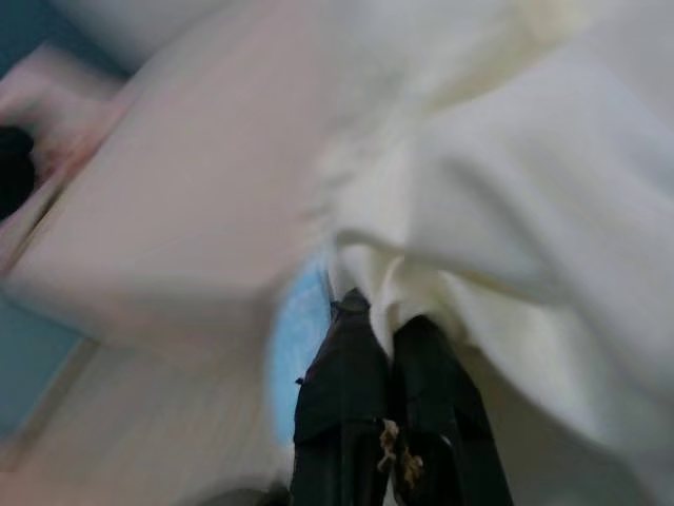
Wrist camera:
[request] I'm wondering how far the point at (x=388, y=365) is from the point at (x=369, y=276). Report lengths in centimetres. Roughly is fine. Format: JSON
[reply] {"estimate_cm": 2}
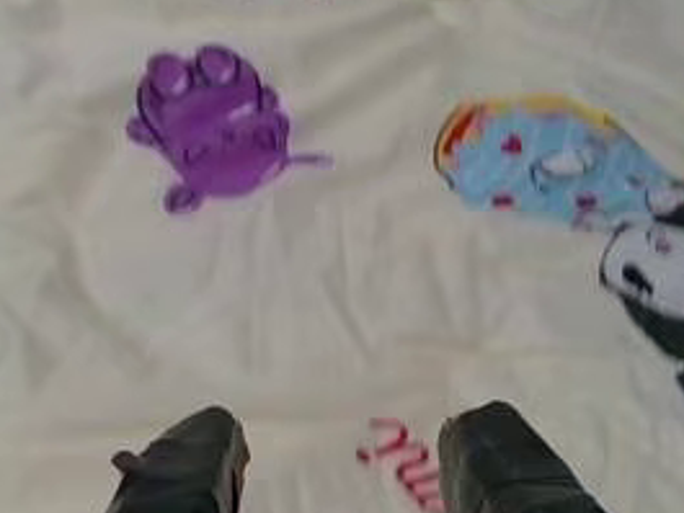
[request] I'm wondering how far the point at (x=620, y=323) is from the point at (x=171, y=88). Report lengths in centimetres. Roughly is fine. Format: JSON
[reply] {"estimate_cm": 26}
